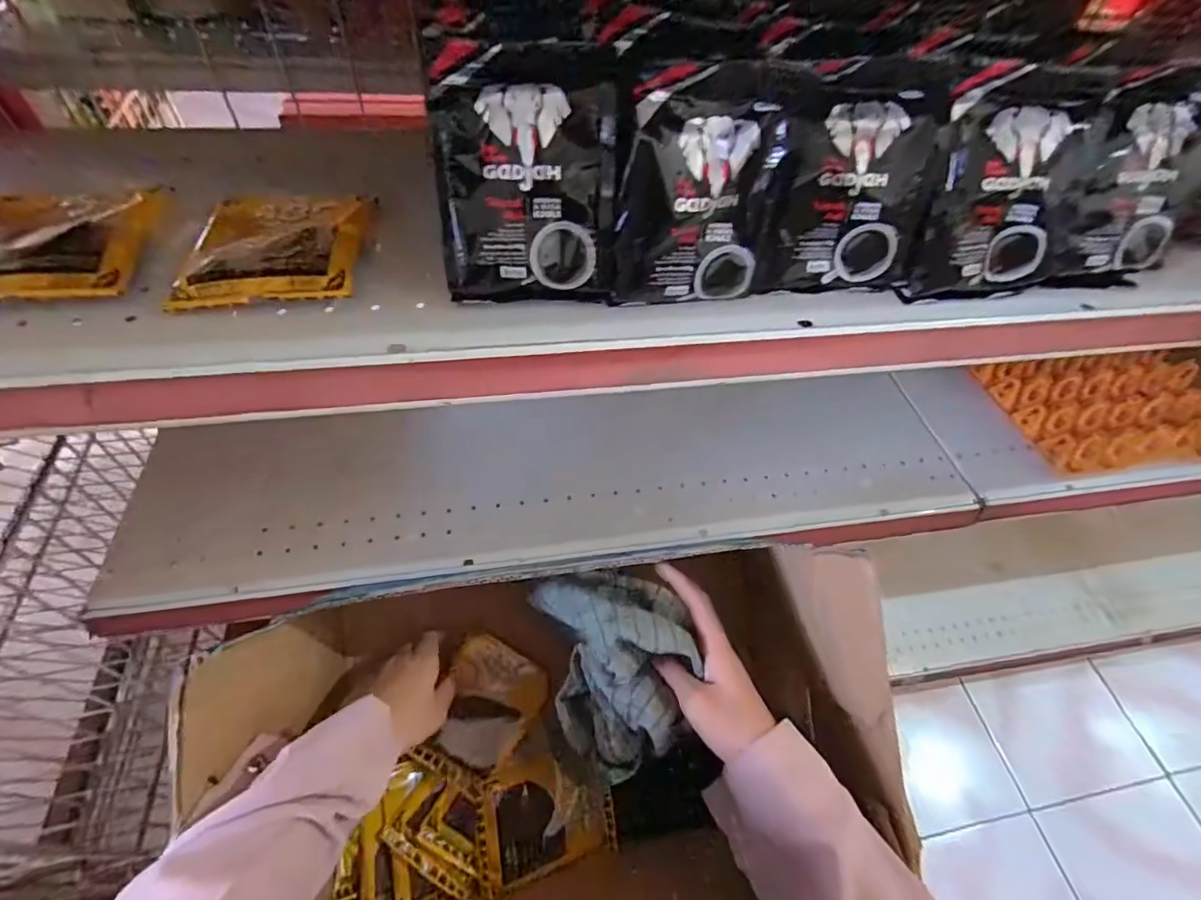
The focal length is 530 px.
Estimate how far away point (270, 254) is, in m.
0.312
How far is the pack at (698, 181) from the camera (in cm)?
28.8
